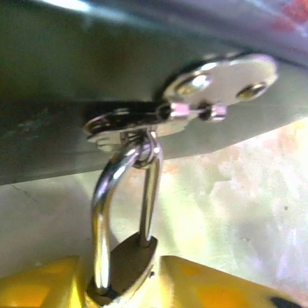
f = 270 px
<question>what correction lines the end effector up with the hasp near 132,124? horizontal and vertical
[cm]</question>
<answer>Right 0.2 cm and up 5.2 cm.</answer>
